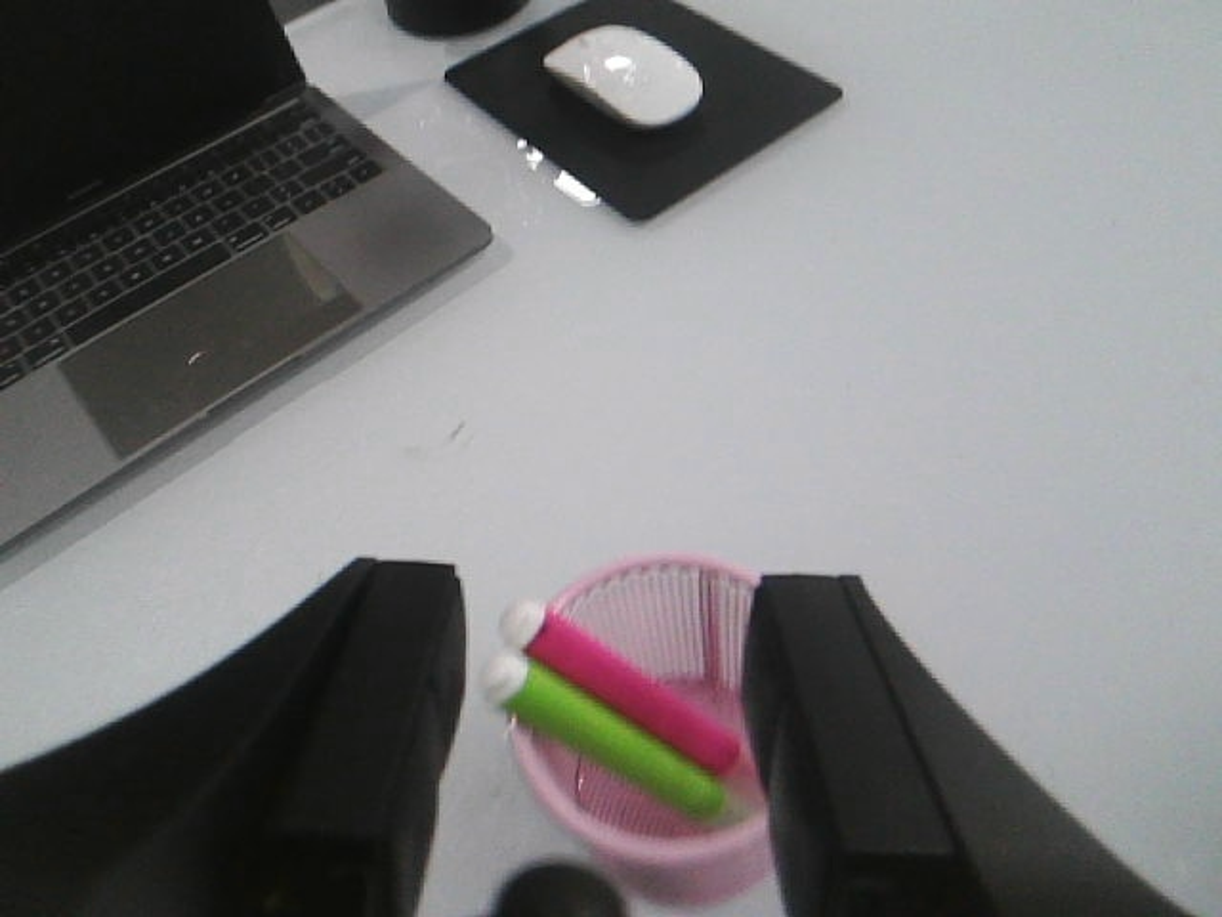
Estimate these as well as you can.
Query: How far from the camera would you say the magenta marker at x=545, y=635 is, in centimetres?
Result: Around 25.7 centimetres.
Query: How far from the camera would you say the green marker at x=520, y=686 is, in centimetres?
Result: Around 24.6 centimetres.
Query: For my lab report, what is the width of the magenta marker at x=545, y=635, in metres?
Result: Around 0.013 metres, I'd say.
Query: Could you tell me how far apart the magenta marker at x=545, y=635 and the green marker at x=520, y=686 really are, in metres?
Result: Roughly 0.017 metres in a straight line.
